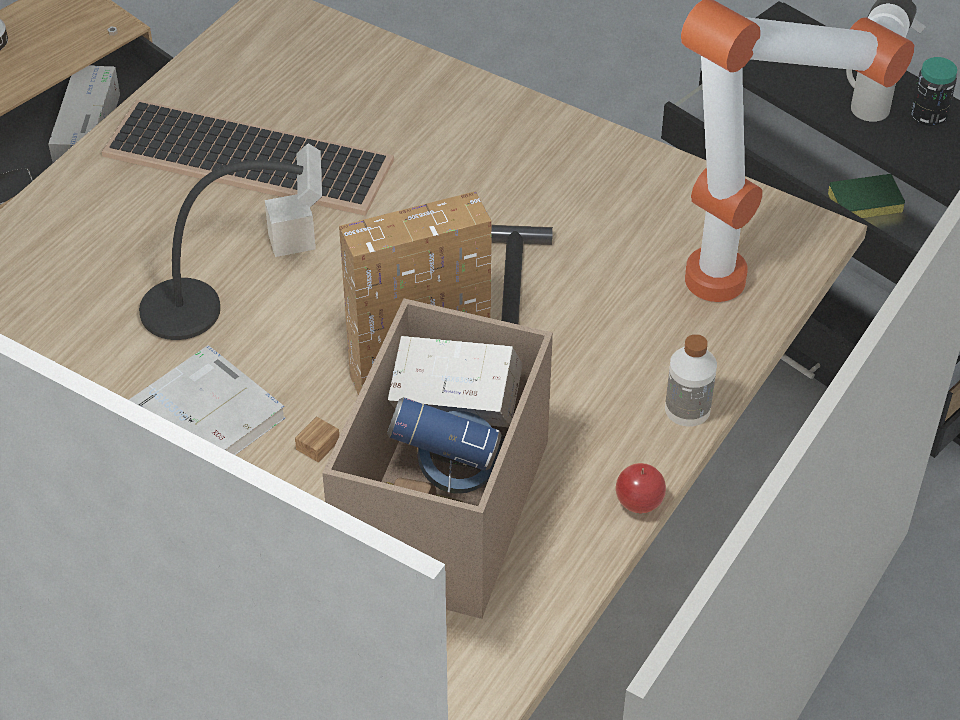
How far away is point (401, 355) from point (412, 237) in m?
0.15

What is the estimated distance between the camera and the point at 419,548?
231.8 centimetres

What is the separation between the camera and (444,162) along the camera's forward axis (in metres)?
2.95

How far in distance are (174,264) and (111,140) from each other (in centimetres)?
39.8

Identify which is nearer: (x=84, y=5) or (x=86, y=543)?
(x=86, y=543)

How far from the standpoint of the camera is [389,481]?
2531 mm

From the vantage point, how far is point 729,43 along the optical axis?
2.34 metres

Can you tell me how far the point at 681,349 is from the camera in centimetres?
254.2

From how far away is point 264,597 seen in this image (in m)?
2.01

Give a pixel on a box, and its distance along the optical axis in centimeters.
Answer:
(289, 225), 277.3 centimeters

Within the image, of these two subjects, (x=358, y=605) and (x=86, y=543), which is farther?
(x=86, y=543)

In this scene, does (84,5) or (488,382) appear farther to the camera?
(84,5)

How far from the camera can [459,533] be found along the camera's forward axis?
7.446ft

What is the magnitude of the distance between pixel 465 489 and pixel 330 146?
789 millimetres

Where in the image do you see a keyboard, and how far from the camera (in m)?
(238, 141), 2.956 m

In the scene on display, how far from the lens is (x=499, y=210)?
9.449 ft

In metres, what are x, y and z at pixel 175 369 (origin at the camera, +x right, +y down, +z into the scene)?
(-0.421, 0.013, 2.631)

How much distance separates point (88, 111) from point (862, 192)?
54.05 inches

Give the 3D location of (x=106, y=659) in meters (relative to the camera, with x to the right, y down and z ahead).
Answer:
(-0.465, 0.373, 2.368)
